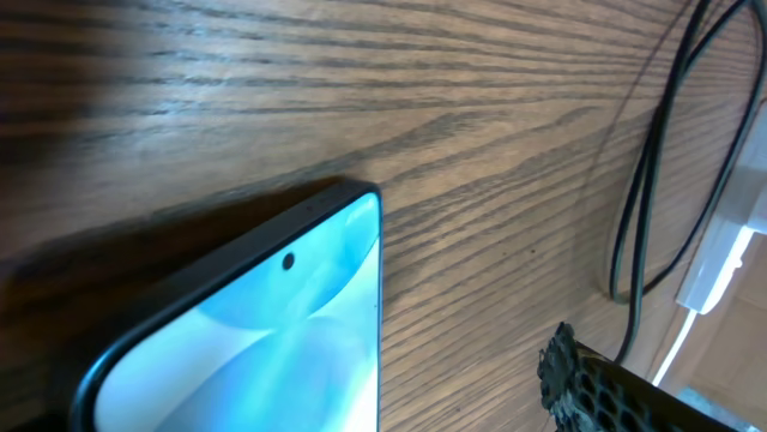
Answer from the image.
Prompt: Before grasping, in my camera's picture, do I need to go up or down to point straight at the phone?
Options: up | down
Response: up

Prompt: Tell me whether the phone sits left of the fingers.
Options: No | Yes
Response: Yes

